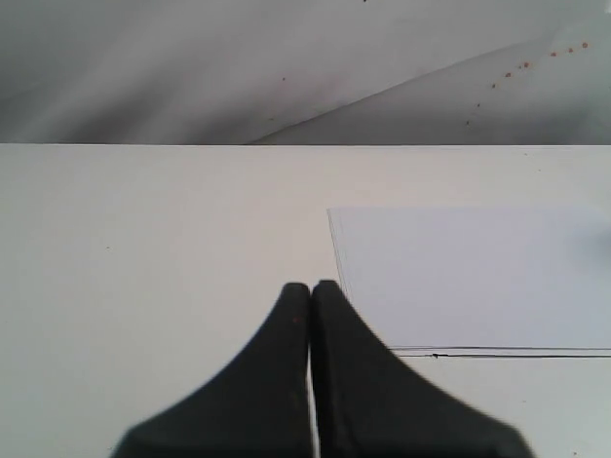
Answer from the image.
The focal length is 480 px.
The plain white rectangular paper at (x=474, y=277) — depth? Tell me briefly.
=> Estimated at 0.46 m.
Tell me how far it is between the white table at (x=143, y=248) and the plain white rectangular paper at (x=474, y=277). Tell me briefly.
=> 0.32 m
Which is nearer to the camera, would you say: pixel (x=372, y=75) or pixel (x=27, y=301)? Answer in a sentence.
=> It looks like pixel (x=27, y=301) is nearer.
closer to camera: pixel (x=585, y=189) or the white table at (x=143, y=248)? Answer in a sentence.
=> The white table at (x=143, y=248) is nearer the lens.
